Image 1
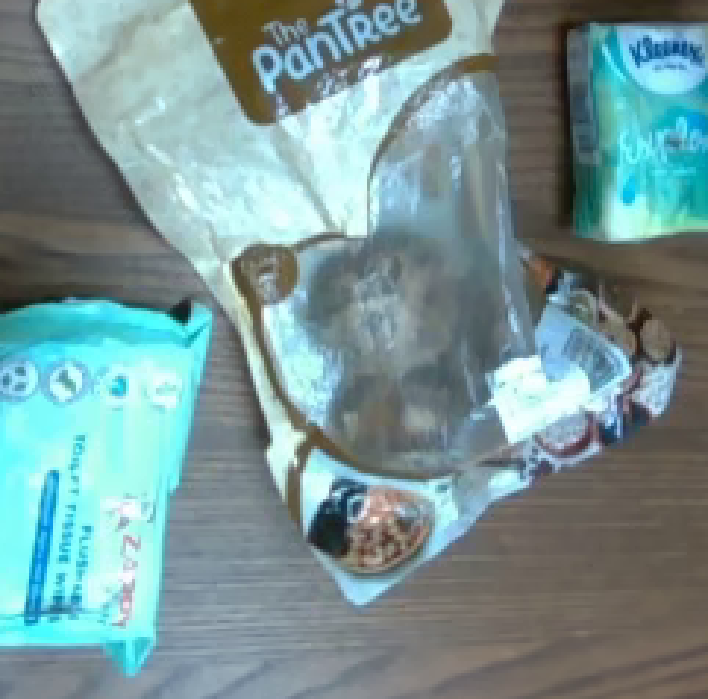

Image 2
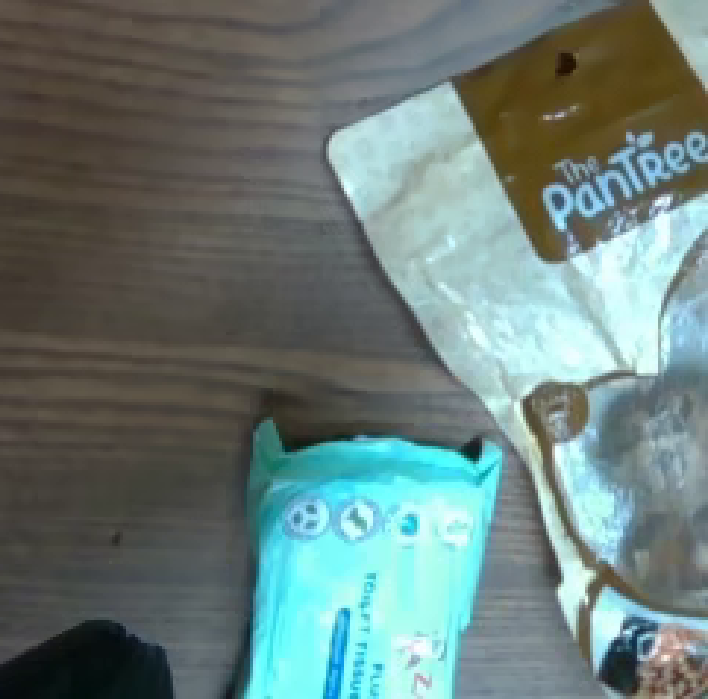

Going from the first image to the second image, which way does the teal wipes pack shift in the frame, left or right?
Right
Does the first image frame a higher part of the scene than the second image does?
No
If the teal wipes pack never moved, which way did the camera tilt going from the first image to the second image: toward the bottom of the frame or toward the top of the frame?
Toward the top of the frame
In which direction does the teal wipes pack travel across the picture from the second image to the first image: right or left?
Left
